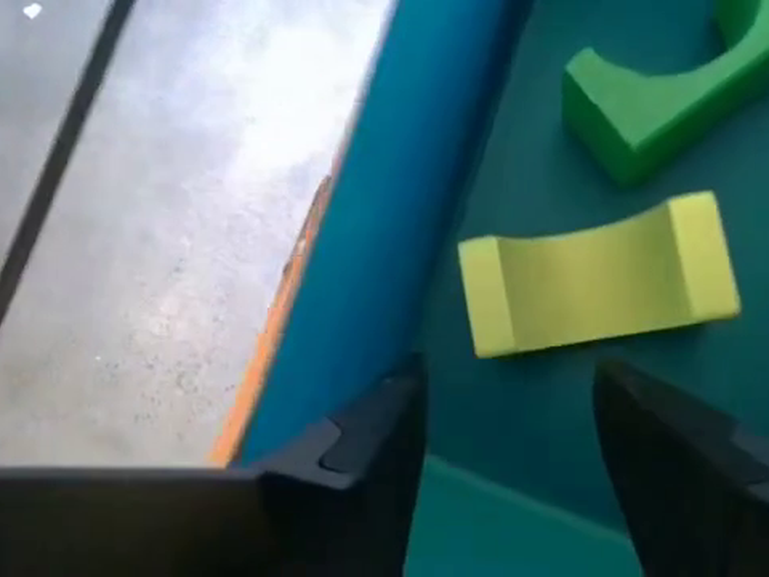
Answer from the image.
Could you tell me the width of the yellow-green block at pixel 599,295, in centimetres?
Roughly 2.8 cm.
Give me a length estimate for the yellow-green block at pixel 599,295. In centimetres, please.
Roughly 5.9 cm.
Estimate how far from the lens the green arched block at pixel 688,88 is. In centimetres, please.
Roughly 11.9 cm.
